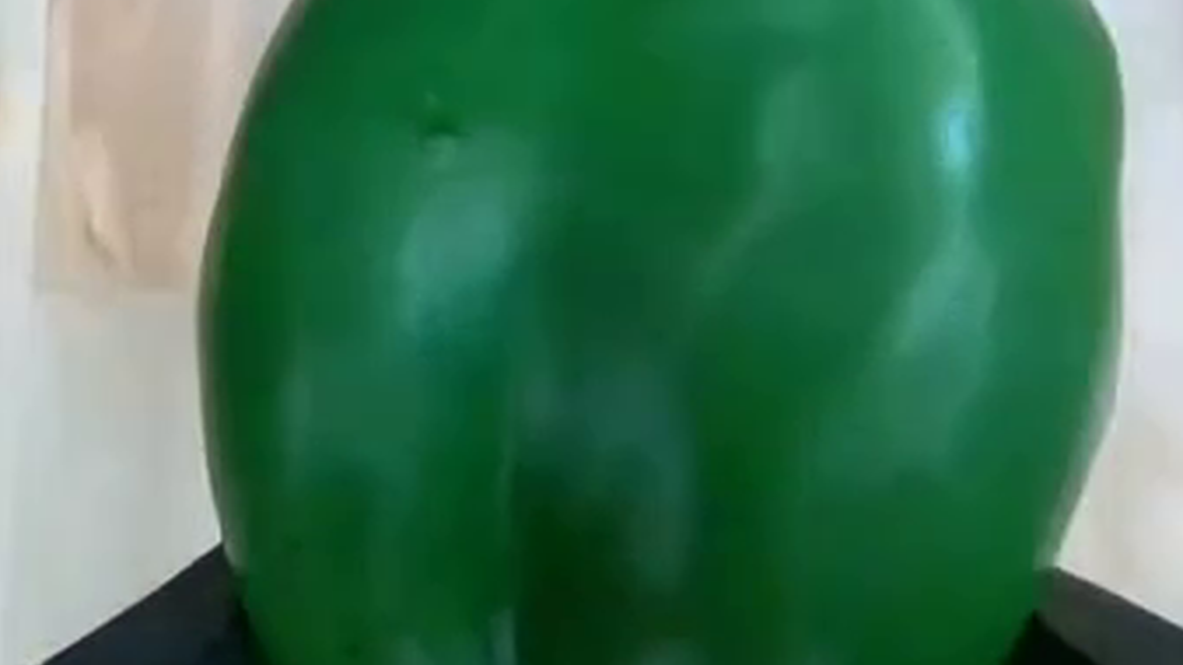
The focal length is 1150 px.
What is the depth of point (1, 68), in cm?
20.8
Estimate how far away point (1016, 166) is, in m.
0.072
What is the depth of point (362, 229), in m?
0.074
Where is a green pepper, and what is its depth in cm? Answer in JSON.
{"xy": [673, 295], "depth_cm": 7.1}
